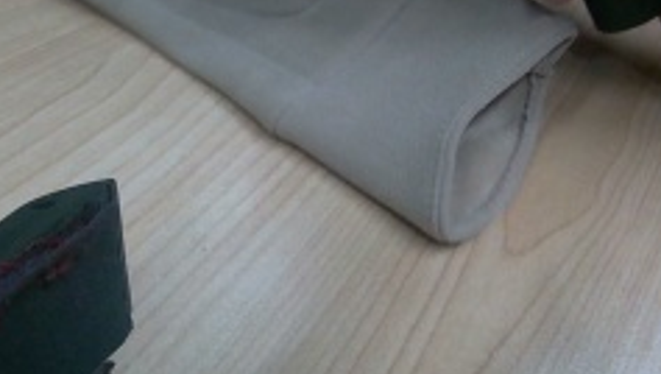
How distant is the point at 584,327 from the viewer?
136mm

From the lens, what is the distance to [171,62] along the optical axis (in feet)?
0.615

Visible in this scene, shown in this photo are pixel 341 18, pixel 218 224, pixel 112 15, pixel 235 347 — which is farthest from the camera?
pixel 112 15

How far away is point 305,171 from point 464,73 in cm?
4.8

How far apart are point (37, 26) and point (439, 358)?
160 mm

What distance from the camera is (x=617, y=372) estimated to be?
129 millimetres

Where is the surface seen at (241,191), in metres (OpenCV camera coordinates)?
(-0.023, 0.001, 0.156)

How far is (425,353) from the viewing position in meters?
0.130

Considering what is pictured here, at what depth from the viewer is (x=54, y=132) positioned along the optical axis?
0.166 meters

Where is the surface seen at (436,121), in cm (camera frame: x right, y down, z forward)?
(2.6, -1.6, 14.7)

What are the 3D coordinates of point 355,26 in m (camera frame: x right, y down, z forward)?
(0.007, -0.045, 0.168)

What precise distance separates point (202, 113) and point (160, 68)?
0.024m

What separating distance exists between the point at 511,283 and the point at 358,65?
0.070 metres

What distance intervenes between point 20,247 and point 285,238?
0.083 m

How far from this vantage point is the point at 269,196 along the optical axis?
0.510 feet

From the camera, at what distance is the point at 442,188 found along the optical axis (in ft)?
0.465

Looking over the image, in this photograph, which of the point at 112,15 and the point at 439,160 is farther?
the point at 112,15

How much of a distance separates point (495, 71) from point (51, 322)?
0.386ft

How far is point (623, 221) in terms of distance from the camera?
157mm

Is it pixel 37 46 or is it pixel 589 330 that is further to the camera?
pixel 37 46

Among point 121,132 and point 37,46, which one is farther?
point 37,46

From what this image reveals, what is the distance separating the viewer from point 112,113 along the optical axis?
17.2 centimetres

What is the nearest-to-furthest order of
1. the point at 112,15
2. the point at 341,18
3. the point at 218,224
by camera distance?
the point at 218,224 < the point at 341,18 < the point at 112,15
